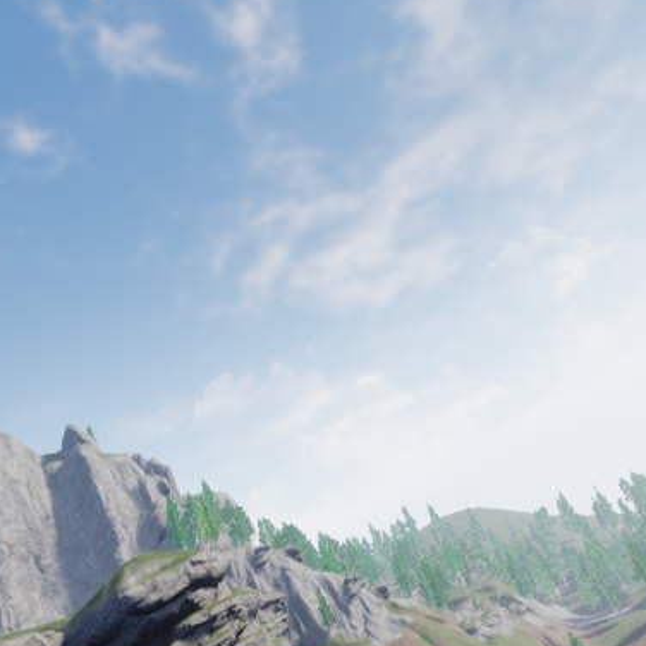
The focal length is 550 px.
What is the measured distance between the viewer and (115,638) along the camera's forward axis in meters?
72.9

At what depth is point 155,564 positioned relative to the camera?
78753 millimetres

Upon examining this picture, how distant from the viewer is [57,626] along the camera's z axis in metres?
78.6

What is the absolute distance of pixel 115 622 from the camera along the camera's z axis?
72.4 meters

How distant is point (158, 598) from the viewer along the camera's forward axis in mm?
73902
